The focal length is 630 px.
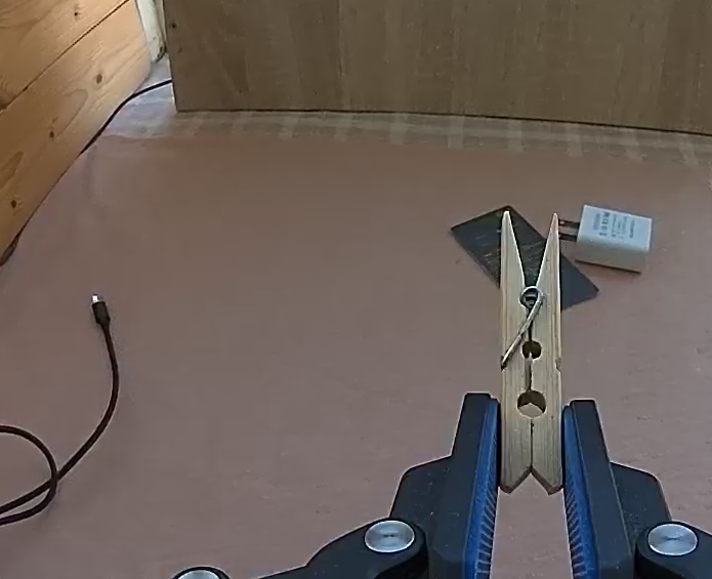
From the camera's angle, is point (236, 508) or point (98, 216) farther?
point (98, 216)

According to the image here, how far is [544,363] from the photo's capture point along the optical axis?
0.389ft

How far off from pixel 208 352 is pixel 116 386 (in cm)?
6.3

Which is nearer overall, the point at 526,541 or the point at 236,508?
the point at 526,541

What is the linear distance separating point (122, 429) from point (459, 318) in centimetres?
21.5

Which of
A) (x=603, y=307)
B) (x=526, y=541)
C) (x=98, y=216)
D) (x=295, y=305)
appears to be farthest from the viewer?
(x=98, y=216)

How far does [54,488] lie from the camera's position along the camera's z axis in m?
0.326

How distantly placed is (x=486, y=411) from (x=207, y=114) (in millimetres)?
521

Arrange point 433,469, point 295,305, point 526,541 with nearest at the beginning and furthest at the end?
point 433,469, point 526,541, point 295,305

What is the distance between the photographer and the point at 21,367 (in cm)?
39.3

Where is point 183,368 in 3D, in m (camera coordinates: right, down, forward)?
(-0.107, 0.048, 0.375)

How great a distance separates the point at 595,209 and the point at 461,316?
0.115 meters

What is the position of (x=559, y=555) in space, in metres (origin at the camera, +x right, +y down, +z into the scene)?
(0.089, 0.127, 0.267)

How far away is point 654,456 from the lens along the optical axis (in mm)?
291

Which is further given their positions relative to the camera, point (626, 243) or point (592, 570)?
point (626, 243)

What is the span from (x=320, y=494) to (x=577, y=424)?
0.226 meters

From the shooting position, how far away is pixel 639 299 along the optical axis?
14.16 inches

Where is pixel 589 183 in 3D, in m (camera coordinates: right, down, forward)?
(0.171, -0.078, 0.439)

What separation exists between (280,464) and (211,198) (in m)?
0.237

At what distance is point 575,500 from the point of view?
3.52 inches

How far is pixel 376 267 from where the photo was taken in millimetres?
410

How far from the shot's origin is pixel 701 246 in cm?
38.1

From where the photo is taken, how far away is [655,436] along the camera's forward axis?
298mm
